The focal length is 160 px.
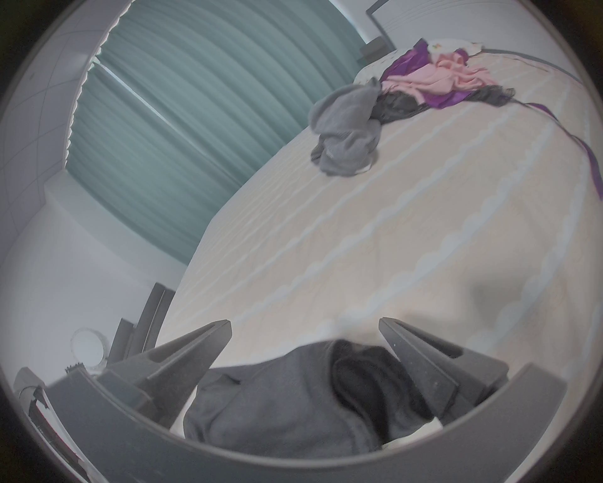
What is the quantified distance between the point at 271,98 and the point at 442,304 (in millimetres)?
1559

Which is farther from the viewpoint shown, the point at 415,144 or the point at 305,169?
the point at 305,169

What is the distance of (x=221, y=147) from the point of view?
1.250 meters

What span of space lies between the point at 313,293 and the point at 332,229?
0.296 feet

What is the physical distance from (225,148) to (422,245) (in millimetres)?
1614

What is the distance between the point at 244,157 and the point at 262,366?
61.85 inches

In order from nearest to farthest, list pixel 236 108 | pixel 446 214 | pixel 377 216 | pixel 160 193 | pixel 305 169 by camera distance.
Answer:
pixel 446 214 → pixel 377 216 → pixel 305 169 → pixel 236 108 → pixel 160 193

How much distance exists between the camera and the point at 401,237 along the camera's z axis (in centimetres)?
14.6

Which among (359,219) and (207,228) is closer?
(359,219)

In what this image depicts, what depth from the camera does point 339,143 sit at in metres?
0.235

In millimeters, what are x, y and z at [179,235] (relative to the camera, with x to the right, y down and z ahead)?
(-1596, -79, 1842)

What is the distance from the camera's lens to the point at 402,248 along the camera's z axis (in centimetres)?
14.0

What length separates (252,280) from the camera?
287 millimetres

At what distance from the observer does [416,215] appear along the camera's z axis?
14.6cm

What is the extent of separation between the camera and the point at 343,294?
15.6cm

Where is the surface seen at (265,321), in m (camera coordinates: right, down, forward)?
(-0.048, 0.108, 0.206)

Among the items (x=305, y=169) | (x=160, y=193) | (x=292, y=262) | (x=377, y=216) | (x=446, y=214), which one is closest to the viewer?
(x=446, y=214)

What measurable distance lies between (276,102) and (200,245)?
4.106ft

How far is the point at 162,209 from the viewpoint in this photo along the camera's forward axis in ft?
5.094

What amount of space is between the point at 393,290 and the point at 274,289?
160 mm

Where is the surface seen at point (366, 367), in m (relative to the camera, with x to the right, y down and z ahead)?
(0.044, 0.084, 0.089)

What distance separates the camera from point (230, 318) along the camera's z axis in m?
0.265

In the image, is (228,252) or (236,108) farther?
(236,108)
